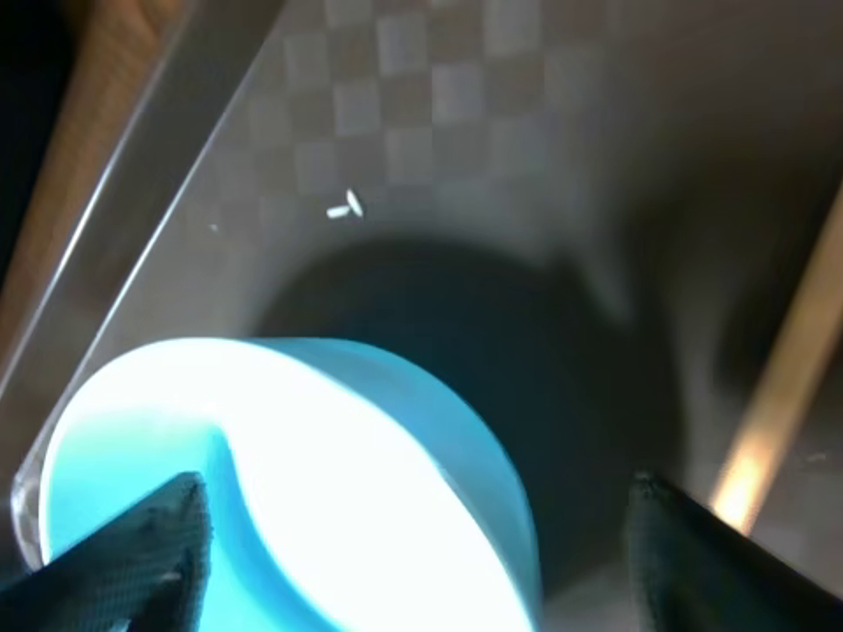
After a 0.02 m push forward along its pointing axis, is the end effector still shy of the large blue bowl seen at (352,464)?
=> Yes
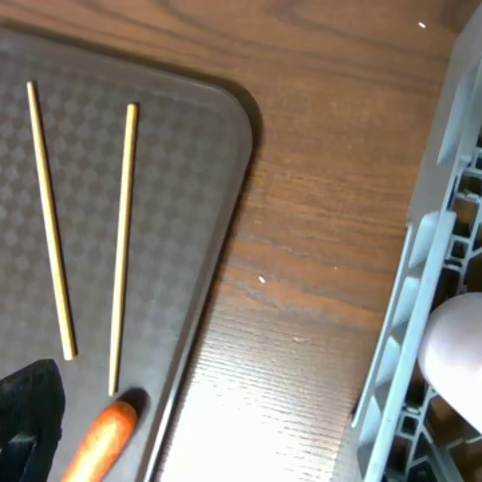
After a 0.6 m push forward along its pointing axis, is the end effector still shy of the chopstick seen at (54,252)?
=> No
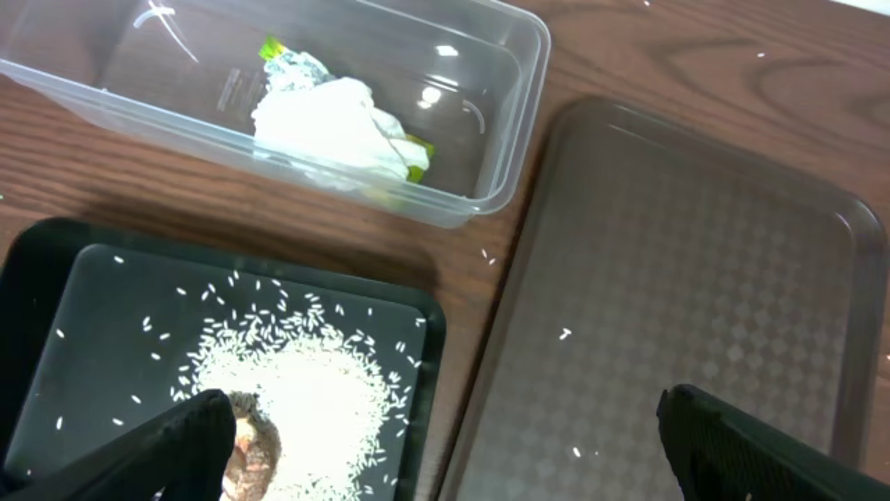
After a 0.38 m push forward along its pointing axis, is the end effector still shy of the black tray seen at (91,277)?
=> No
